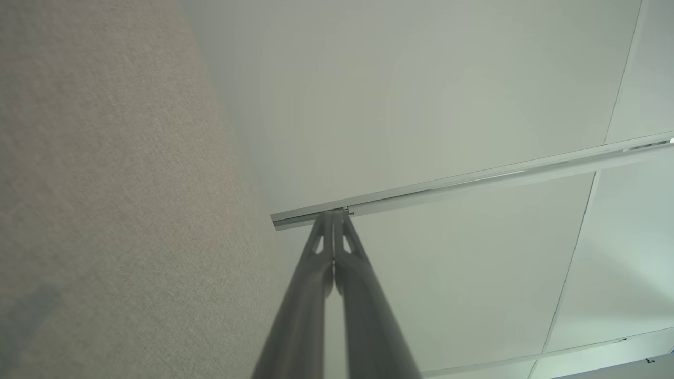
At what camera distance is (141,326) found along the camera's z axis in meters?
0.154

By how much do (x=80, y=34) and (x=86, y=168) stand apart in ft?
0.292

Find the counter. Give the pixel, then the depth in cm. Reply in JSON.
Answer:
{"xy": [106, 185], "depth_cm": 15.0}

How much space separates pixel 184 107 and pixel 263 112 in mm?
310

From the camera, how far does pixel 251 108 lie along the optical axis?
535 mm

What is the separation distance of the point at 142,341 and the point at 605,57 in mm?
789

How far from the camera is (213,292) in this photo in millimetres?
224

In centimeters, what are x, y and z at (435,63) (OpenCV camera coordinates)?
(18.6, -25.9, 47.9)

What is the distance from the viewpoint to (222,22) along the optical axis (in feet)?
1.492

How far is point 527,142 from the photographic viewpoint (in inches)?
21.58

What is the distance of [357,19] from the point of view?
449mm

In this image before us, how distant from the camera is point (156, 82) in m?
0.212

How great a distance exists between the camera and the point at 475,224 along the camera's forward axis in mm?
670

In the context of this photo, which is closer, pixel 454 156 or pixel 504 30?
pixel 504 30

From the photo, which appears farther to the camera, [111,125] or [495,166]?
[495,166]

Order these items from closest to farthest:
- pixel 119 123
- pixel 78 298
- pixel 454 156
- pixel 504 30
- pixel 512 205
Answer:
pixel 78 298 < pixel 119 123 < pixel 504 30 < pixel 454 156 < pixel 512 205

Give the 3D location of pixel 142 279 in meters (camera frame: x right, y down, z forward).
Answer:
(-0.126, 0.051, 0.161)

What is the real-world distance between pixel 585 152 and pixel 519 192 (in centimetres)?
16.3
